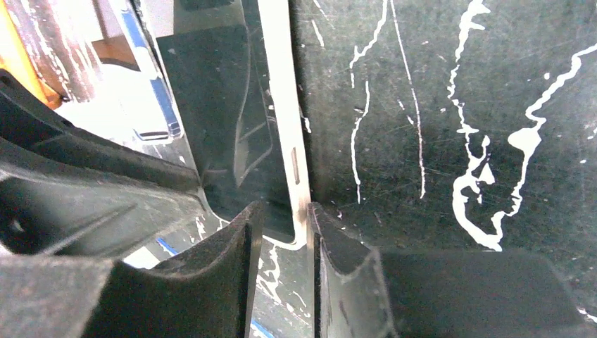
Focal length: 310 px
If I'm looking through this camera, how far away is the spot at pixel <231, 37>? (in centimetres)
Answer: Depth: 13.1 centimetres.
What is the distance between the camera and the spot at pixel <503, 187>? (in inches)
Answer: About 3.7 inches.
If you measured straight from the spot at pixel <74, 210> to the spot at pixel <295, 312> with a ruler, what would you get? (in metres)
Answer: 0.161 metres or so.
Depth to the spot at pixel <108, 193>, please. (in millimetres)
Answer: Looks like 150 millimetres.
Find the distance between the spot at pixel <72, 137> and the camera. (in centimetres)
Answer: Close to 16.2 centimetres.
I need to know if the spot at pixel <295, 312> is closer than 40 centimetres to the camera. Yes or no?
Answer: Yes.
